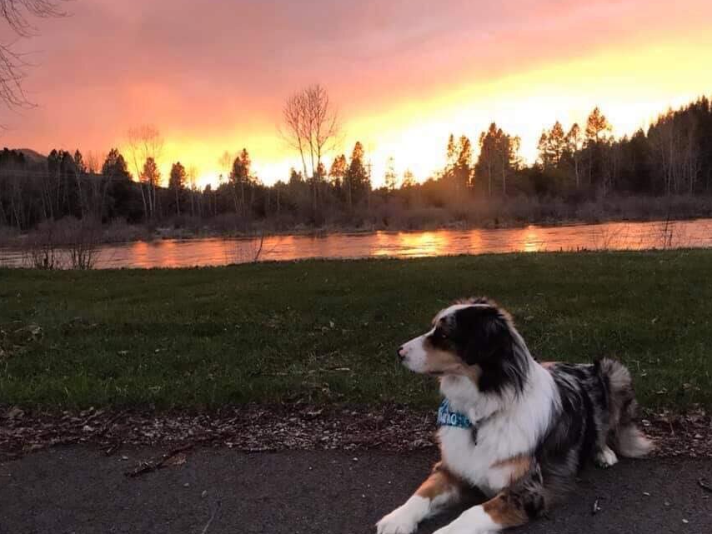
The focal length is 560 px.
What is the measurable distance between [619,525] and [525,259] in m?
16.3

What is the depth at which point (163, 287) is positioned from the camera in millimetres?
17295

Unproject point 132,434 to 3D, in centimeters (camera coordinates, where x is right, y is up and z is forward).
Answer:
(-223, -168, 554)

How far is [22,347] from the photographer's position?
9695 mm

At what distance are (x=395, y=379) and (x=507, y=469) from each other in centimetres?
314

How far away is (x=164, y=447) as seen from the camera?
5187 mm

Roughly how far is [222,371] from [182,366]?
2.70 ft

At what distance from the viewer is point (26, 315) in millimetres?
13150

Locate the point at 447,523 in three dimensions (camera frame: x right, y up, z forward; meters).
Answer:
(0.62, -1.75, 3.76)

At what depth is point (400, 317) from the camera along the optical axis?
11.0 metres

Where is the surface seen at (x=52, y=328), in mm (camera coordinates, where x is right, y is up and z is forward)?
(-6065, -1237, 11112)

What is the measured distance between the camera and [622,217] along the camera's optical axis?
192 feet

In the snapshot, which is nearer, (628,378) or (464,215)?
(628,378)

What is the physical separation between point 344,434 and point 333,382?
1.50 meters

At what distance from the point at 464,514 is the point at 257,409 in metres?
3.16

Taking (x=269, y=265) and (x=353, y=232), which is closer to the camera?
(x=269, y=265)

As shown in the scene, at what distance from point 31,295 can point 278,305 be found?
8.65m

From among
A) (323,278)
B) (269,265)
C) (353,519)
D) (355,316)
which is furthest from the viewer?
(269,265)

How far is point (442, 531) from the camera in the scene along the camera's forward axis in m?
3.46

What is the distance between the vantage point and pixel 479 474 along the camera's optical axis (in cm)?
387

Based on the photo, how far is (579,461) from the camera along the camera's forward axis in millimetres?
4336

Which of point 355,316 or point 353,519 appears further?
point 355,316

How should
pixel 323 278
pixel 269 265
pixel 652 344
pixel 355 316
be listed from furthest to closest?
pixel 269 265 → pixel 323 278 → pixel 355 316 → pixel 652 344
